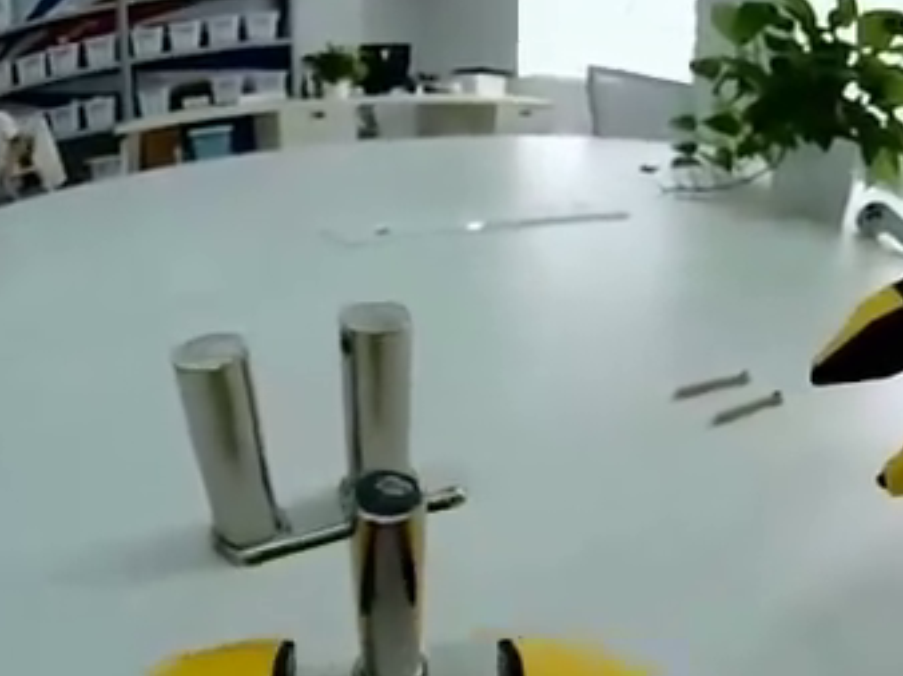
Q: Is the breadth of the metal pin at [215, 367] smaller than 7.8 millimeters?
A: No.
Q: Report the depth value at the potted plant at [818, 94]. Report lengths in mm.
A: Maybe 503 millimeters.
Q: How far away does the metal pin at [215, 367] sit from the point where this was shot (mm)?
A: It's 131 millimeters away.
